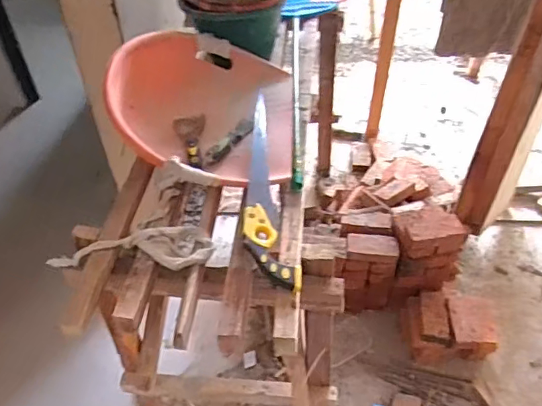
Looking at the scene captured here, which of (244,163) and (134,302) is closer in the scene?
(134,302)

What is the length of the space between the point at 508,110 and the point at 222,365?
1.24 m

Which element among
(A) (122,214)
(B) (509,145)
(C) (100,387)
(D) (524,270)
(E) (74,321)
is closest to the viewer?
(E) (74,321)

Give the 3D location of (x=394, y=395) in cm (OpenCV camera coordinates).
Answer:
(37.6, 58.3, 152.3)

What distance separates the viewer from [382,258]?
1.58 meters

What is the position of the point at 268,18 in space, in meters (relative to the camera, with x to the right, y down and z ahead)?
(-0.006, -0.437, 1.181)

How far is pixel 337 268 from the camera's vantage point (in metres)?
1.60

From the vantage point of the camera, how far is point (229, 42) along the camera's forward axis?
1.21 metres

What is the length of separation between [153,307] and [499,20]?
61.35 inches

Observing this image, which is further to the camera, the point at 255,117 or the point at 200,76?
the point at 200,76

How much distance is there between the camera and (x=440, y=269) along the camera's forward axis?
1.56 m

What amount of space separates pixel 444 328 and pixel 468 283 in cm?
40.6

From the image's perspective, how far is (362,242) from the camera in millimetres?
1620

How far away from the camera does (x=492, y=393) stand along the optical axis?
1520mm

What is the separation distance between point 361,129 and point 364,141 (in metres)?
0.11

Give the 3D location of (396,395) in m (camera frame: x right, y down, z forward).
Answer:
(0.378, 0.579, 1.511)

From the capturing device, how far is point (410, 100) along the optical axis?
2535 millimetres

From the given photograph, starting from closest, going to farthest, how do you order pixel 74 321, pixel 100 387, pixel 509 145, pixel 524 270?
pixel 74 321, pixel 100 387, pixel 509 145, pixel 524 270

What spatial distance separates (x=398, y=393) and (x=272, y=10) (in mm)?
1154

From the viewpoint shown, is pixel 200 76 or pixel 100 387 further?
pixel 100 387

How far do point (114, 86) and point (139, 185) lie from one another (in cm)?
20.3

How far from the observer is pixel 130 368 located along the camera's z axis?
1211 mm

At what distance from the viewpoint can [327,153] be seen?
2.13 m
